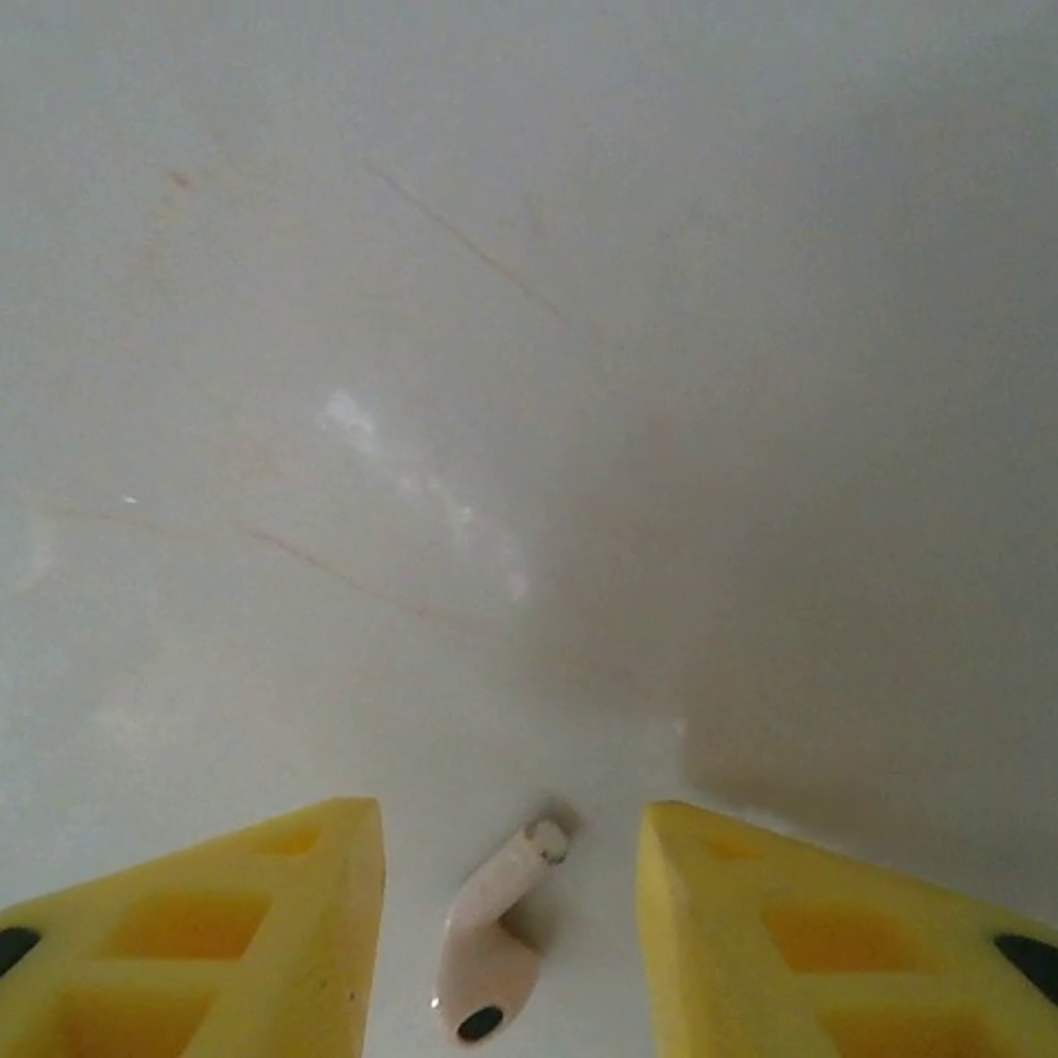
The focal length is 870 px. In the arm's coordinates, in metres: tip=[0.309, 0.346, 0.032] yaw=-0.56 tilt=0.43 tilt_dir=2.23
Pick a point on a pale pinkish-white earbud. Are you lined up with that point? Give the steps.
Pale pinkish-white earbud: at (490, 942)
Spot straight below the gripper: (555, 770)
Offset right in the image ≈ -0.009 m
Offset up in the image ≈ -0.028 m
Image right, in the arm's axes = (cos(yaw), sin(yaw)) = (cos(-0.56), sin(-0.56)) = (0.847, -0.531)
Image up, in the arm's axes = (-sin(yaw), cos(yaw)) = (0.531, 0.847)
Move = offset right * image right + offset up * image up = -0.009 * (0.847, -0.531) + (-0.028) * (0.531, 0.847) = (-0.022, -0.019) m
Target = tip + move = (0.309, 0.346) + (-0.022, -0.019) = (0.287, 0.327) m
Distance to move = sqrt((-0.022)^2 + (-0.019)^2) = 0.029 m
Lined up (within 0.02 m)? 0.029 >= 0.02, so no
